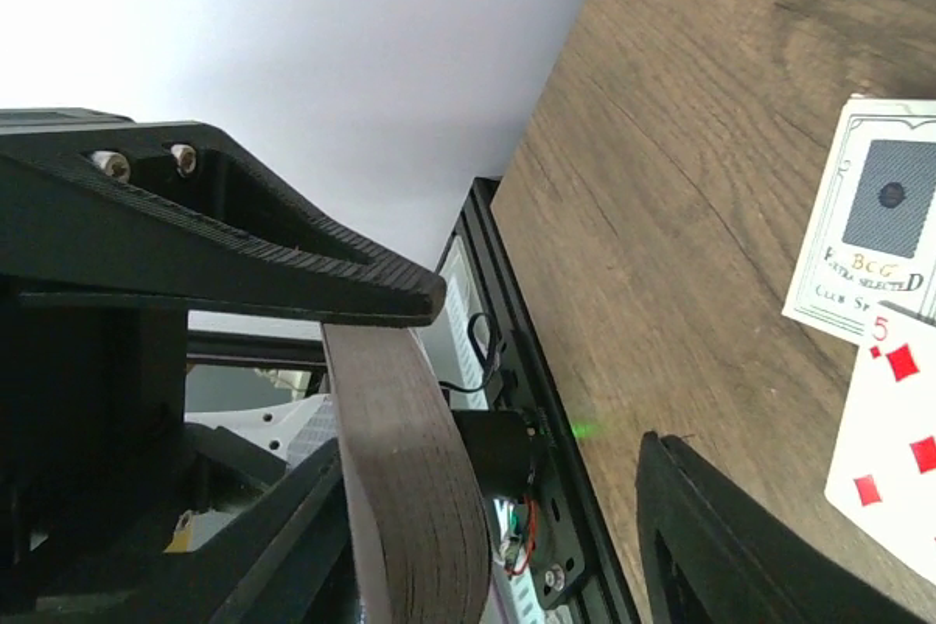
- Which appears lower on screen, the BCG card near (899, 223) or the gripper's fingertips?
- The gripper's fingertips.
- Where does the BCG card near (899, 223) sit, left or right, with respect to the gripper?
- Right.
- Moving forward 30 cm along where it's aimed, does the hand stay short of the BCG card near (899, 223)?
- Nope.
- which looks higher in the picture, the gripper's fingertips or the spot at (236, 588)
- The gripper's fingertips.
